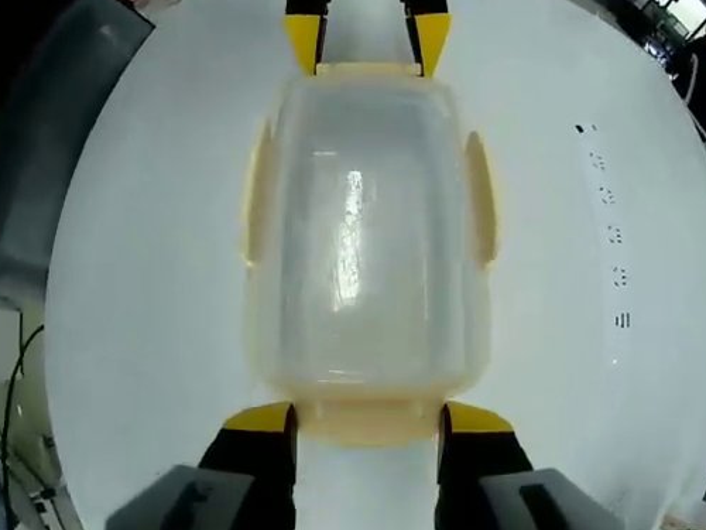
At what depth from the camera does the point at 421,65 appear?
5.71 inches

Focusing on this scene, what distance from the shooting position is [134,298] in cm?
19.6

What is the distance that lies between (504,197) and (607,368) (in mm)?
191

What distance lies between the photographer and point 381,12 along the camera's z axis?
26.6 cm

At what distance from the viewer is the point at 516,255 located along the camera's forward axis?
0.207 metres

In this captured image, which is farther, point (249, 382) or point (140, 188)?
point (140, 188)

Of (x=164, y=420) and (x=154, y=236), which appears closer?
(x=164, y=420)

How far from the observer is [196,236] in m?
0.207

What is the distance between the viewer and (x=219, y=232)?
20.8cm

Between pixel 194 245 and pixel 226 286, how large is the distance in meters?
0.044

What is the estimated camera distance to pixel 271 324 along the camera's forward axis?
0.172m

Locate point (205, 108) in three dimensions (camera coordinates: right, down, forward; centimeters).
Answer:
(-14.4, -15.0, 23.2)

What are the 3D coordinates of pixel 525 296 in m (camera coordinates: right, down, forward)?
(0.133, 0.024, 0.201)

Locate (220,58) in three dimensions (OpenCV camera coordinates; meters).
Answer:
(-0.150, -0.228, 0.248)

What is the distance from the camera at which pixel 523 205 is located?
215 millimetres

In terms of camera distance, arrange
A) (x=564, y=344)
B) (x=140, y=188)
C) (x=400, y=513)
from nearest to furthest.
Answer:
(x=400, y=513) → (x=564, y=344) → (x=140, y=188)

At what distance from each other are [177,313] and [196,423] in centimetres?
8.6

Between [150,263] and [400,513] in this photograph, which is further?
[150,263]

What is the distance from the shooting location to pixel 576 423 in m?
0.178

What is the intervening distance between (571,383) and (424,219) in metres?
0.189

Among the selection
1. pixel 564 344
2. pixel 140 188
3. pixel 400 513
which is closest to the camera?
pixel 400 513

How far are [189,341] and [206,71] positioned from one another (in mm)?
273

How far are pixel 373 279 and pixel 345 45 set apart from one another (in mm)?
250
